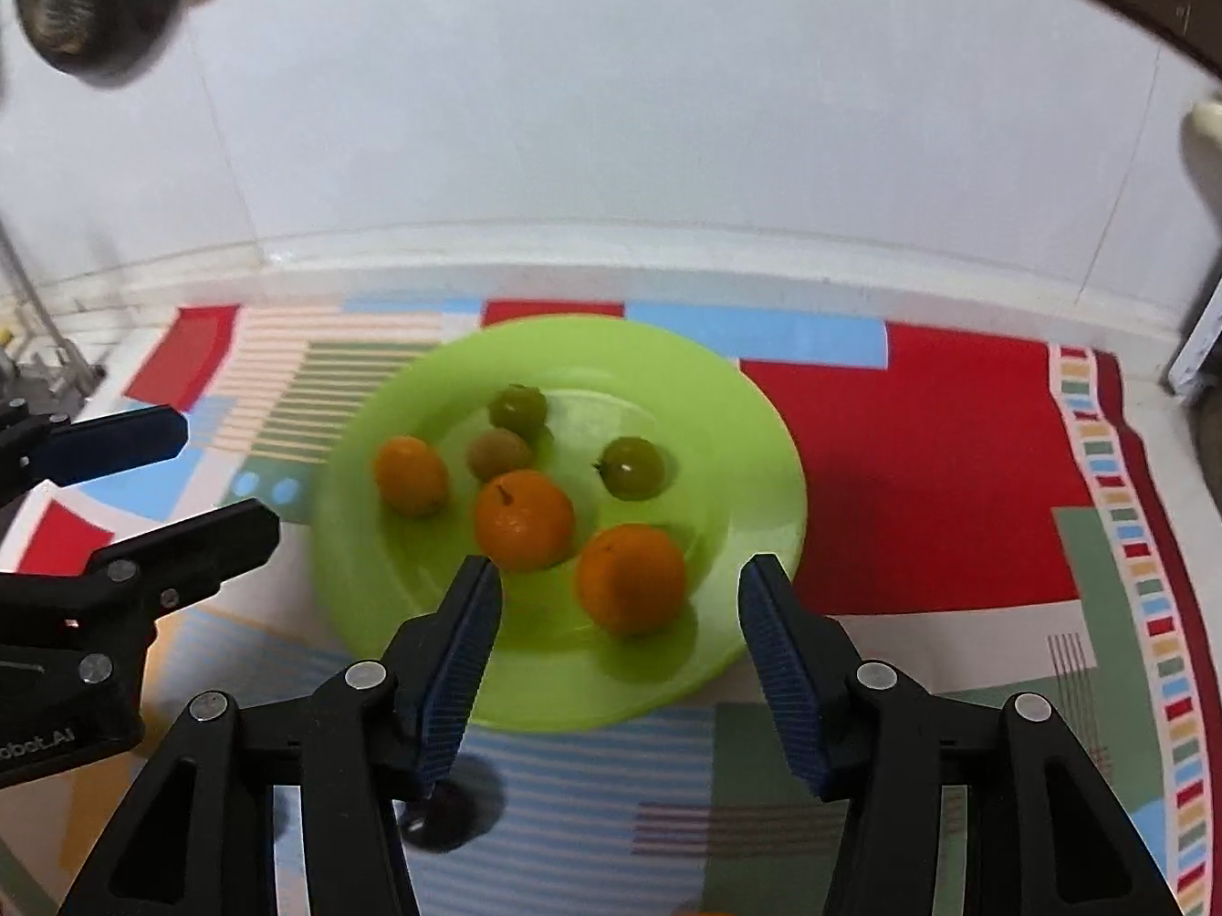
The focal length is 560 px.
Planning a pinch grasp on the dark fruit seen at x=634, y=470: how wide is it? Roughly 2.8 centimeters.
Give me the depth of the green plate. Roughly 23.1 centimeters.
Taking depth into account, what's the distance between the green plate seen at x=730, y=503 and the small orange fruit seen at x=411, y=473? Roughly 13.5 centimeters.
At what distance from the camera does the dark fruit seen at x=634, y=470 appear? Roughly 23.0 centimeters.
